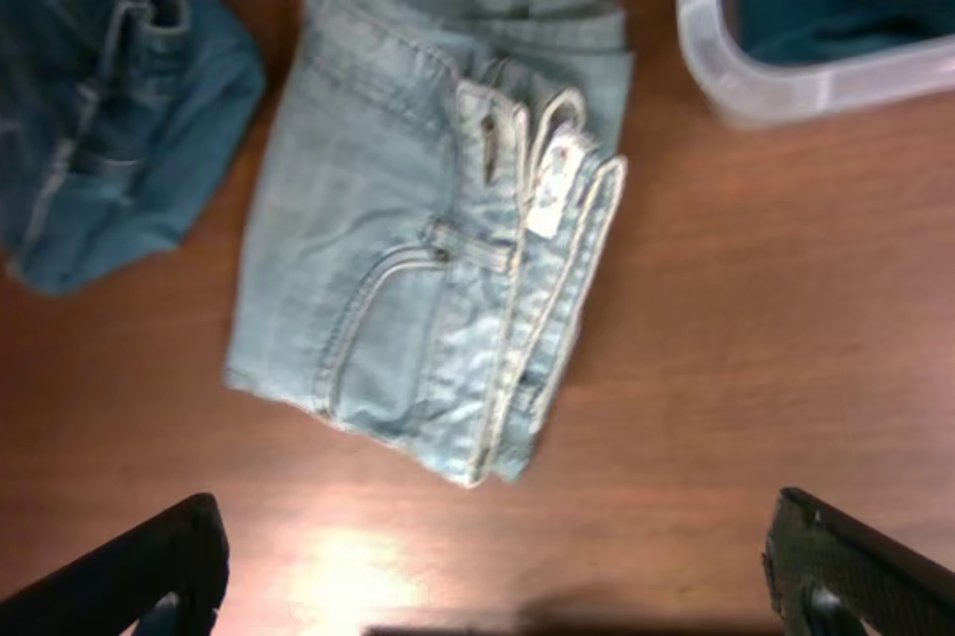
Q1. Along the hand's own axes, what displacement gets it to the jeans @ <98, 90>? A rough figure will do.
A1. 21 centimeters left, 5 centimeters up, 25 centimeters forward.

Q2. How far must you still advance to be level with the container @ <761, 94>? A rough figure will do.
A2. About 9 centimeters.

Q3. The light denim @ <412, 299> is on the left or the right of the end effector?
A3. Left.

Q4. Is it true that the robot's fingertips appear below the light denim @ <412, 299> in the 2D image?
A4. Yes.

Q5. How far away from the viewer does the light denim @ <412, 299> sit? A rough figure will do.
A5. About 30 centimeters.

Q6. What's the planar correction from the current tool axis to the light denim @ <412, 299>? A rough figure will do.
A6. 5 centimeters left, 5 centimeters down.

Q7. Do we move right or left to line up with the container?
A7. Right.

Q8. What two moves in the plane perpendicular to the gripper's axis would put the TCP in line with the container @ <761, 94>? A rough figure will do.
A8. 7 centimeters right, 6 centimeters up.

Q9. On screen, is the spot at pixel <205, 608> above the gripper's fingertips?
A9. No.

